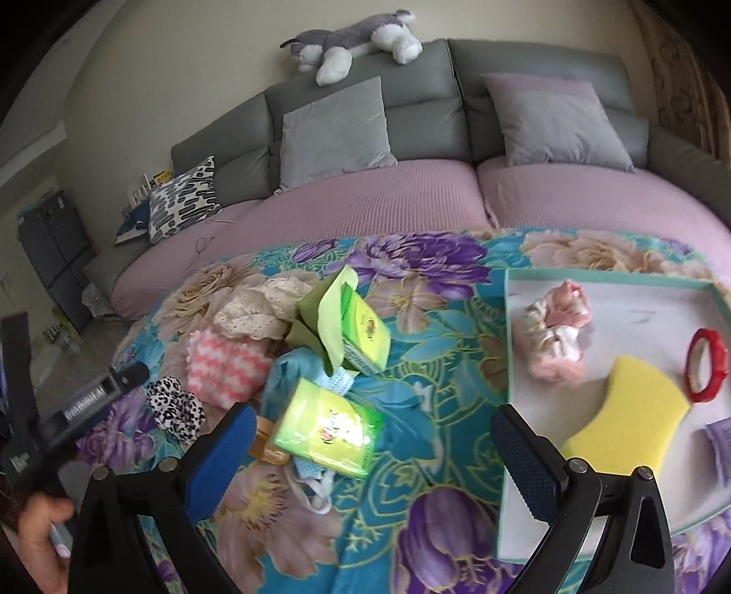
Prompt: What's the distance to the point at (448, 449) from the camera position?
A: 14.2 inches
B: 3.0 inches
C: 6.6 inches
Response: C

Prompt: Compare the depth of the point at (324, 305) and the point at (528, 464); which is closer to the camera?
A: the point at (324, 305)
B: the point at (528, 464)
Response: B

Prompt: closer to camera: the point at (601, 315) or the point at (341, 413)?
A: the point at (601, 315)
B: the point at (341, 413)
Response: B

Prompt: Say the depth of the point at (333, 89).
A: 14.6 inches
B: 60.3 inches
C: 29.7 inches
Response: C

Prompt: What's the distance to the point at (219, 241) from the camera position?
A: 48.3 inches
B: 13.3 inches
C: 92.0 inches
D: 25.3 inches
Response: D

